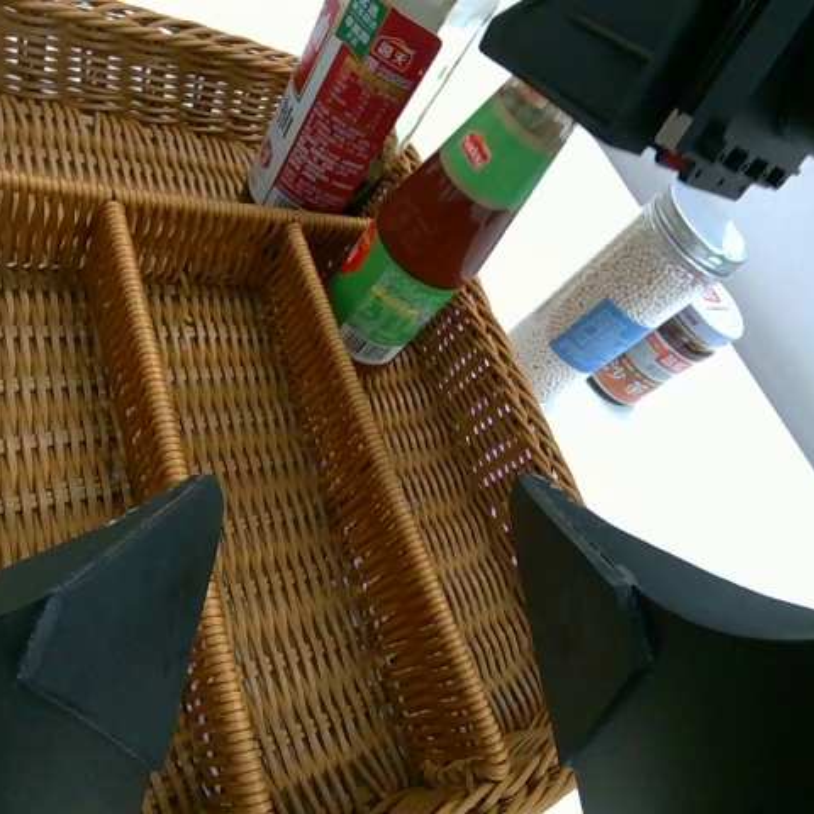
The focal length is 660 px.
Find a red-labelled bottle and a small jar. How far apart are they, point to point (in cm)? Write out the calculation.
Red-labelled bottle: pixel (428, 241), depth ≈ 28.6 cm
Small jar: pixel (708, 326), depth ≈ 42.4 cm
Offset across the image ≈ 19.1 cm
Depth offset = 42.4 - 28.6 = 13.8 cm
Distance = √(offset across the image² + depth offset²) = √(19.1² + 13.8²) = 23.6 cm
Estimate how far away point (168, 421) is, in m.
0.231
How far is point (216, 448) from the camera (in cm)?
29.6
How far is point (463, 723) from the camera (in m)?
0.244
